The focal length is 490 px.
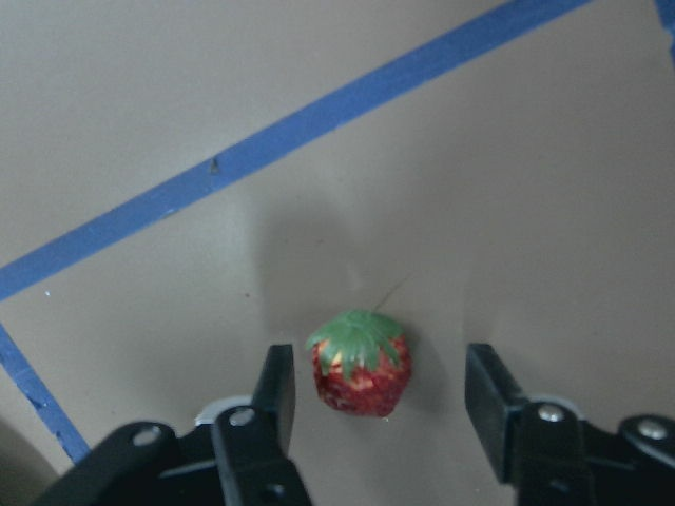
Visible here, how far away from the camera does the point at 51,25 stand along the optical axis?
5.60 inches

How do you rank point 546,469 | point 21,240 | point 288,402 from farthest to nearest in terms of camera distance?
point 21,240 > point 288,402 > point 546,469

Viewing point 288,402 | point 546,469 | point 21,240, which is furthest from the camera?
point 21,240

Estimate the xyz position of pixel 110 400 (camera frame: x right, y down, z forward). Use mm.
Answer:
(-85, 54, 178)

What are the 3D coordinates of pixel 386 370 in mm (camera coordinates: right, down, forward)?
(12, 37, 152)

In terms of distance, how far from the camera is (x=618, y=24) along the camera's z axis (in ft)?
0.449

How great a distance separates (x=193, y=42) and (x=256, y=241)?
0.062m

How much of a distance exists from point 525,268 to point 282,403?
8.8cm

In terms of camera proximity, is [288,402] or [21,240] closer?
[288,402]

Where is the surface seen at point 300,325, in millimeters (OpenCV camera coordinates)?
(-15, 25, 166)

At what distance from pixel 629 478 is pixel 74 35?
7.00 inches

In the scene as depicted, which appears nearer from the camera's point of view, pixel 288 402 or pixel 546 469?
pixel 546 469

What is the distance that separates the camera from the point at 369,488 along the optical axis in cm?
18.4

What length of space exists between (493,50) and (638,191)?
0.062 metres

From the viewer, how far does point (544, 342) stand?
0.165 meters

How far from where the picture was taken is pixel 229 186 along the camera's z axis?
154mm

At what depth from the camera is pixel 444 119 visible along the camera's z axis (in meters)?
0.146

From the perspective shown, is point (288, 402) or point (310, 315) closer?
point (288, 402)

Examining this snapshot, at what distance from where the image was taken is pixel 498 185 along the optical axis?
15.1 cm

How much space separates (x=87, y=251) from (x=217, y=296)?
0.148 ft

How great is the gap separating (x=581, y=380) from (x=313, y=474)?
0.102 metres

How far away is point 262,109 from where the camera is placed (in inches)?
5.78

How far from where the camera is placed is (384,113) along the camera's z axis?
0.146 m
